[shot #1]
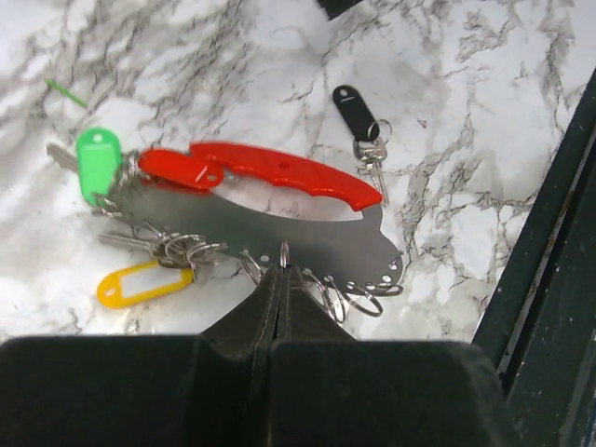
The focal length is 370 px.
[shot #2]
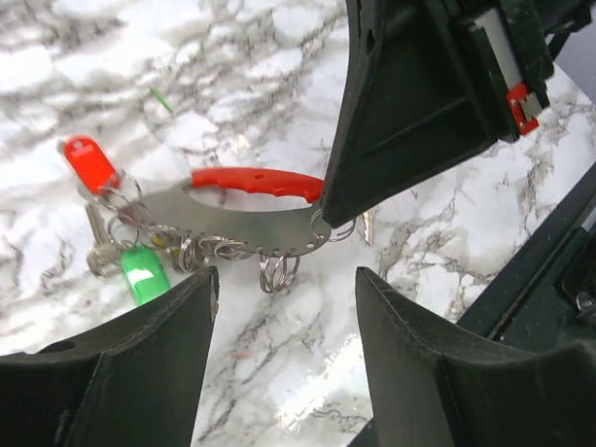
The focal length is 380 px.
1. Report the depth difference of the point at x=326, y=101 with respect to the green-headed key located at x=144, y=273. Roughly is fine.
approximately 13 cm
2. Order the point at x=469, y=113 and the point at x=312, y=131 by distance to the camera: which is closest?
the point at x=469, y=113
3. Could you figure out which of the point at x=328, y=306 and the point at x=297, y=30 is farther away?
the point at x=297, y=30
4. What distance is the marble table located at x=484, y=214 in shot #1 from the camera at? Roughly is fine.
approximately 27 cm
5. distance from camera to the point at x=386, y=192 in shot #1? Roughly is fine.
approximately 25 cm
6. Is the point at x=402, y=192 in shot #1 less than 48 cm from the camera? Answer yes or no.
yes
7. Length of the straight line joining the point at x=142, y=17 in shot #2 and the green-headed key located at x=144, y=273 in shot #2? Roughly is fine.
approximately 24 cm
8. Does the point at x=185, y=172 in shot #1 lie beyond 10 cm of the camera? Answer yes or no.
yes
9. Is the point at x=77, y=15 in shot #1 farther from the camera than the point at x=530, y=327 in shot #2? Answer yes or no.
no
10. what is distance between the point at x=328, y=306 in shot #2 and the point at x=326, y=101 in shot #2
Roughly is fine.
approximately 20 cm
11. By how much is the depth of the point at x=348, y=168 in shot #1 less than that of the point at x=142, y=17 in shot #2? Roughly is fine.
9 cm
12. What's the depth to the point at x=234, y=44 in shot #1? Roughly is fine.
approximately 25 cm
